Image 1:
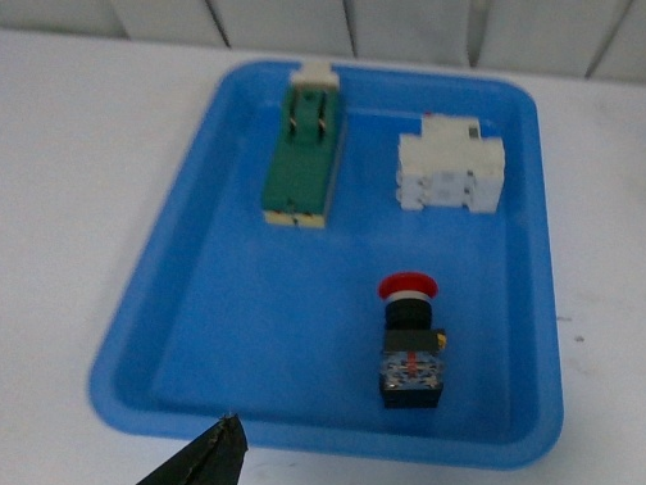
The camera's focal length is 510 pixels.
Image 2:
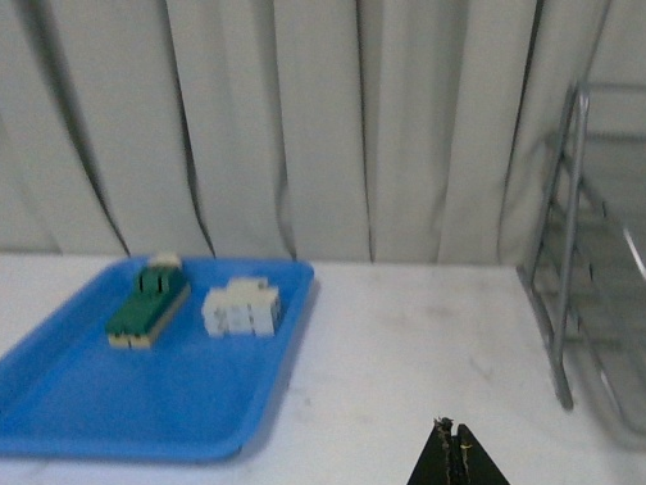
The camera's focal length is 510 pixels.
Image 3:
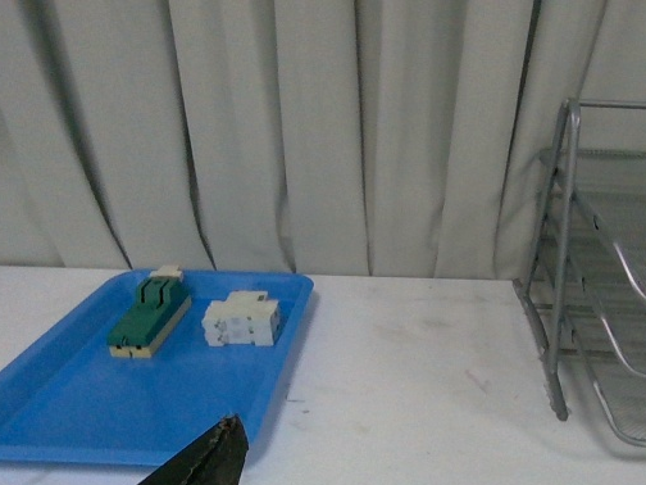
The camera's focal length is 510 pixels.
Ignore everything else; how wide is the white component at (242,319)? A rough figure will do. 8 cm.
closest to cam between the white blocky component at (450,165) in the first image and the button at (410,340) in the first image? The button.
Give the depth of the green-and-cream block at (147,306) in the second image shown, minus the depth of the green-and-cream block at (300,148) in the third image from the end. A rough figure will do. 19 cm.
